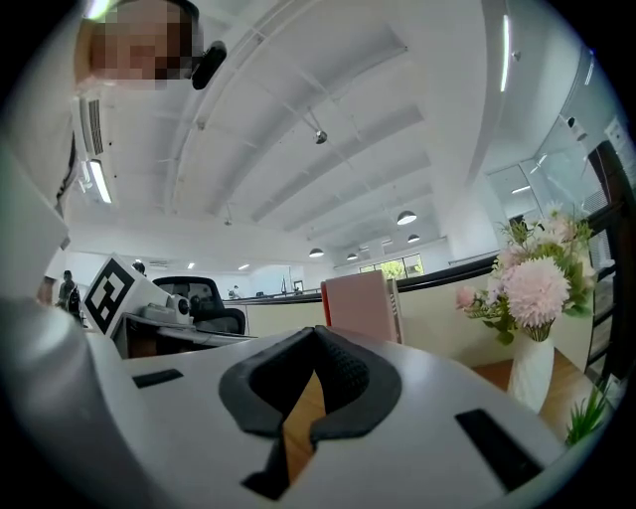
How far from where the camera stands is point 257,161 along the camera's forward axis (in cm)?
252.9

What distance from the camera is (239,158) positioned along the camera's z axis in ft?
8.306

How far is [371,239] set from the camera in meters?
6.431

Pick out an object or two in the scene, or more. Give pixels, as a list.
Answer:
- folder [357, 306]

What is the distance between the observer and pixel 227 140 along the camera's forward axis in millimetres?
2041

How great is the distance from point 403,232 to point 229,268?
7.522 meters

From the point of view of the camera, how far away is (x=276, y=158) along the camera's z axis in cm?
280.9

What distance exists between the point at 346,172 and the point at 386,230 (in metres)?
3.714

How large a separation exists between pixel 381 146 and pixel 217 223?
5.219 m

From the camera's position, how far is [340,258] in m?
6.702

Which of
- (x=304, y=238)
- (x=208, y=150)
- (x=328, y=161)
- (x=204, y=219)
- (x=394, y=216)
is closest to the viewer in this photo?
(x=208, y=150)

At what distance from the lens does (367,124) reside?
2263 mm

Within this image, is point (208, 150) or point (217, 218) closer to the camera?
point (208, 150)

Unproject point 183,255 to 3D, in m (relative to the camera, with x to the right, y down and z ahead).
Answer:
(-4.877, 0.152, 4.434)

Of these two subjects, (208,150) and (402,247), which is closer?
(208,150)

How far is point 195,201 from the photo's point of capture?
10.632 feet

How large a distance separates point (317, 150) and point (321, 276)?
4.679 metres

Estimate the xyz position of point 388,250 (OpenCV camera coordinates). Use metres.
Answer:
(3.213, -0.082, 6.303)
